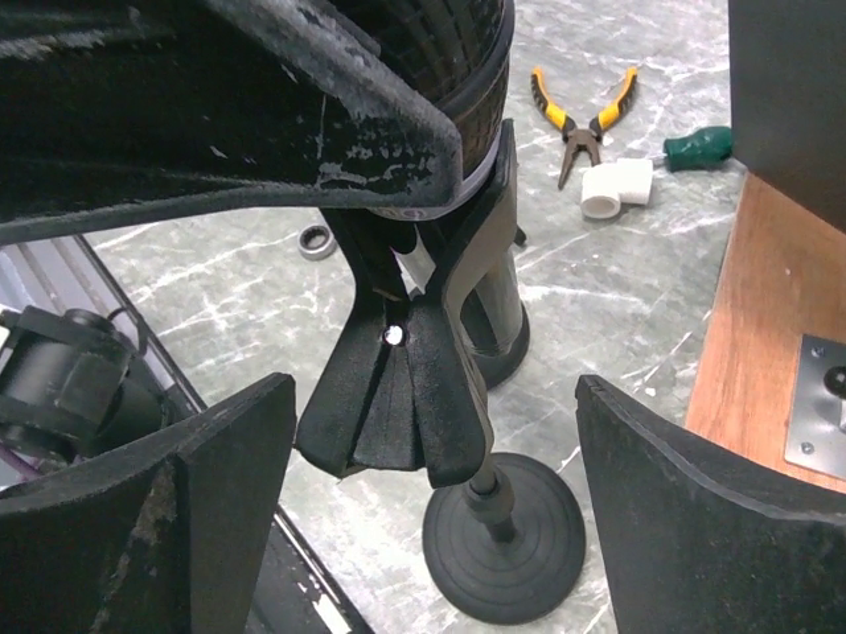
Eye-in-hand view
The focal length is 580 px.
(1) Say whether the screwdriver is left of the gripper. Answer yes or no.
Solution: No.
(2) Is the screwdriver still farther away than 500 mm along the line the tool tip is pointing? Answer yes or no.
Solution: No.
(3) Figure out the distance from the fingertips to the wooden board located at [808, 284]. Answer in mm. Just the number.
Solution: 404
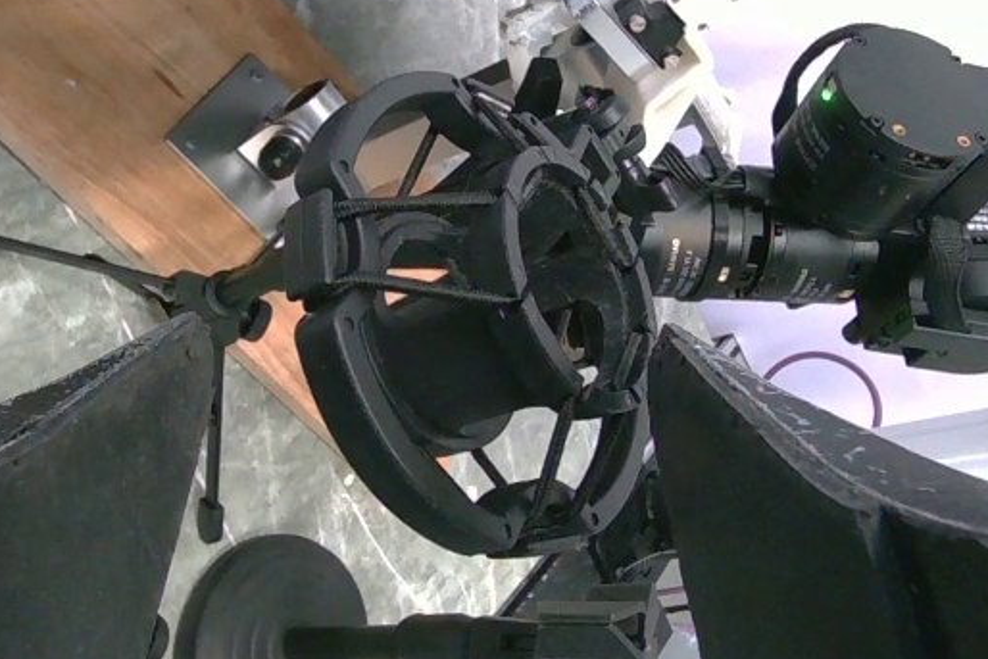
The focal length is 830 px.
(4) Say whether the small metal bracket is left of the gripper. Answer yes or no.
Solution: Yes.
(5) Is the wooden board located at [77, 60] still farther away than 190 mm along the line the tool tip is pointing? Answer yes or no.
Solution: Yes.
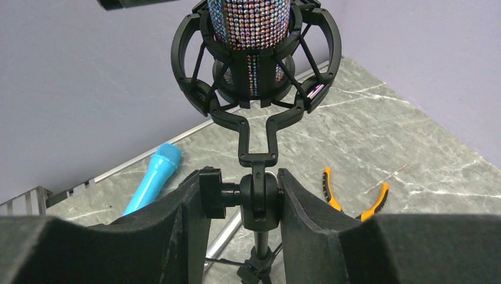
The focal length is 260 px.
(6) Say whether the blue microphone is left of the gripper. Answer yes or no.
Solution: Yes.
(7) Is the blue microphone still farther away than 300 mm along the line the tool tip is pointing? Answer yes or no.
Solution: No.
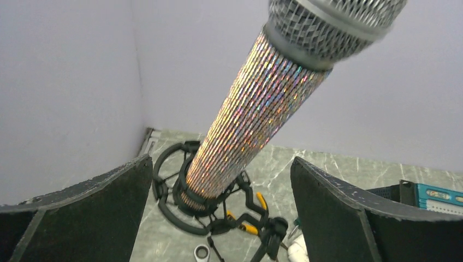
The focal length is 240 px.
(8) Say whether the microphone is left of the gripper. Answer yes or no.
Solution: No.
